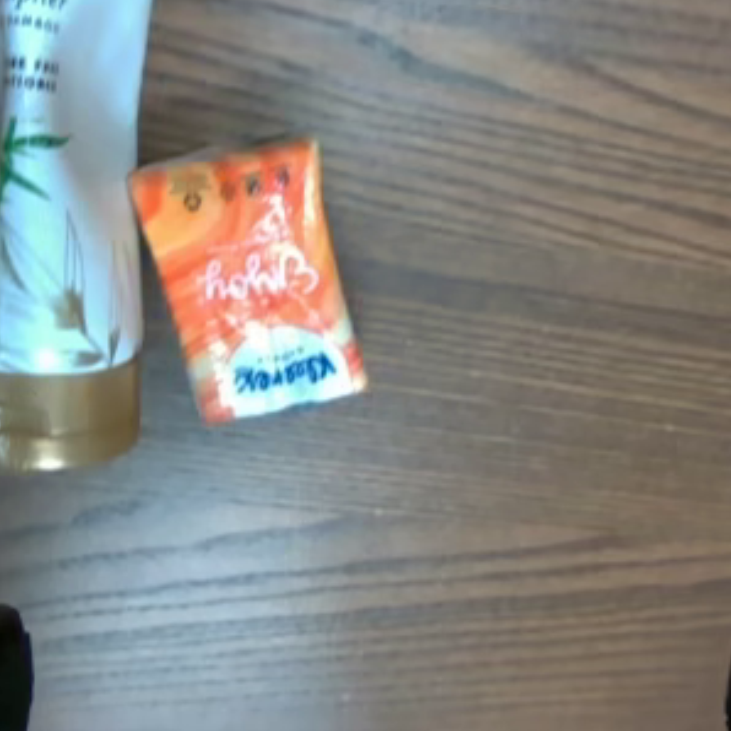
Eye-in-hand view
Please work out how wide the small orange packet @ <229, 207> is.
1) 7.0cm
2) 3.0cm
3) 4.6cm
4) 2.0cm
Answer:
3) 4.6cm
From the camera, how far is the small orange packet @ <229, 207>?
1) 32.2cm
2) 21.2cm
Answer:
2) 21.2cm
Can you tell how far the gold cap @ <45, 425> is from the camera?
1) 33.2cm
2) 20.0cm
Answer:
2) 20.0cm
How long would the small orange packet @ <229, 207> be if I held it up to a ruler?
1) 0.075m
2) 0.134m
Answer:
1) 0.075m
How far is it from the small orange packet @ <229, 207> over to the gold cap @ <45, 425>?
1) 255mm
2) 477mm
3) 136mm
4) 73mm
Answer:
4) 73mm
